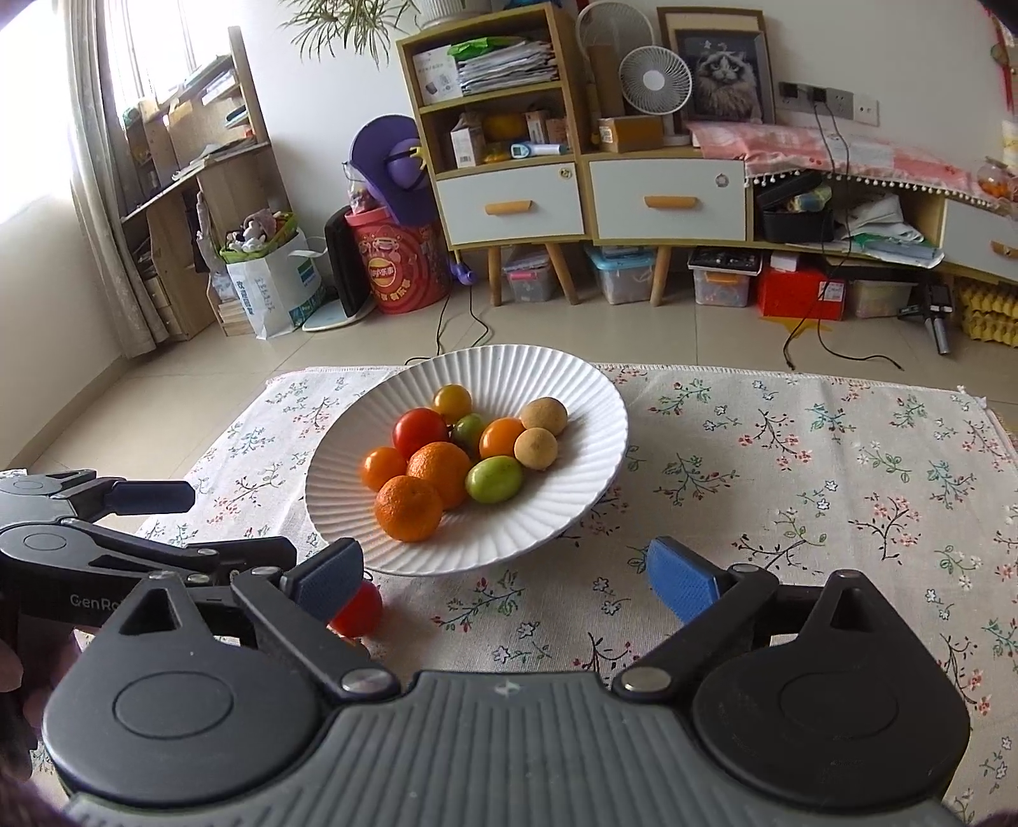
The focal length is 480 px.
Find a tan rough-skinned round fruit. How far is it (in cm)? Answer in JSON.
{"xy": [546, 411], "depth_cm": 28.8}
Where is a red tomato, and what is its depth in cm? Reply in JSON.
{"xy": [418, 426], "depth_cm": 30.1}
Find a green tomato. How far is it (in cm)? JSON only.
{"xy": [496, 478], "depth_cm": 26.8}
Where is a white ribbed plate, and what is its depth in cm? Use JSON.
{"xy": [503, 377], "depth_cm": 35.1}
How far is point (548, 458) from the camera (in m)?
0.274
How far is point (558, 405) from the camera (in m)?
0.291
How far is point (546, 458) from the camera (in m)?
0.273
